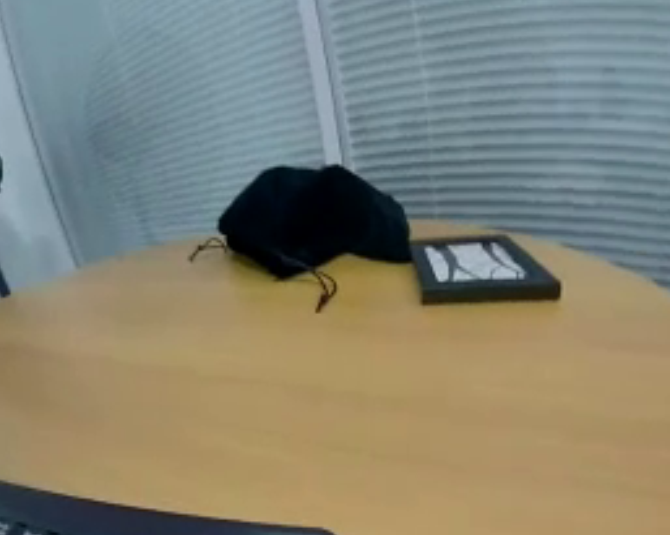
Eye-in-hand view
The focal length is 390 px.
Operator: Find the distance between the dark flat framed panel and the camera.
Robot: Approximately 332 mm.
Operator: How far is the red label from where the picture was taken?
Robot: Can't see any red label.
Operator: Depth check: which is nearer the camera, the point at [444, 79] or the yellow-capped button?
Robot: Not in this picture.
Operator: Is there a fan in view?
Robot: No.
